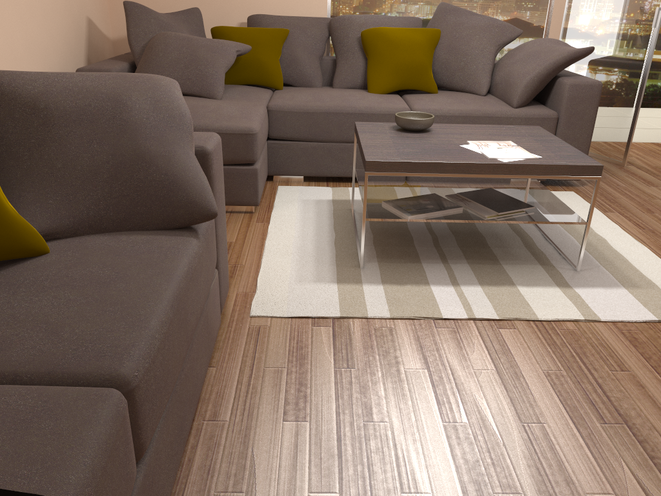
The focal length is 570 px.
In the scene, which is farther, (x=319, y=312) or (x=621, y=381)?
(x=319, y=312)

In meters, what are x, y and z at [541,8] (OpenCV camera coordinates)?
(1.87, -2.12, 5.06)

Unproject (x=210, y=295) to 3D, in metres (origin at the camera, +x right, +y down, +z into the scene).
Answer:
(-0.42, 0.17, 2.00)

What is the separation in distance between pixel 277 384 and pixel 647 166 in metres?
4.12

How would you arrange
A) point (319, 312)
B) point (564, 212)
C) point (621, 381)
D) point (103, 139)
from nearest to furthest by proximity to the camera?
1. point (103, 139)
2. point (621, 381)
3. point (319, 312)
4. point (564, 212)

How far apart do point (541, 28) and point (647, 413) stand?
4.16m

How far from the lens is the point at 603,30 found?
4.73 meters

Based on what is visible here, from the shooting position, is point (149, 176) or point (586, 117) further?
point (586, 117)

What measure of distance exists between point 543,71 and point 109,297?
3468 mm

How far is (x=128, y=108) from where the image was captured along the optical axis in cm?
183

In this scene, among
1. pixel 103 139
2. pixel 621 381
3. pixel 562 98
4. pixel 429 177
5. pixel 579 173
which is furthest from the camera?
pixel 562 98

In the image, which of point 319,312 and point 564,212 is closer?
point 319,312

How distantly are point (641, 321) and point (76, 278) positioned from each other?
2241 millimetres

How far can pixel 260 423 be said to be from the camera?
71.8 inches

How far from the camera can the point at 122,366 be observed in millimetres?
1178

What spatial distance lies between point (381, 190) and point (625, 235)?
1.48 metres

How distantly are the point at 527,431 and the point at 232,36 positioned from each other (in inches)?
147

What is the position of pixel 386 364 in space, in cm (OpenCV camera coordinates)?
(21, 43, 213)

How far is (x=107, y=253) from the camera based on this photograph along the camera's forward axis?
161 centimetres

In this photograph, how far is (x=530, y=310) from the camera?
2514 millimetres

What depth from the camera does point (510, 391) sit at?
6.59 feet

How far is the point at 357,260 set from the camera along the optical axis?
116 inches

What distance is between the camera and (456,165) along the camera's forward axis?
265cm
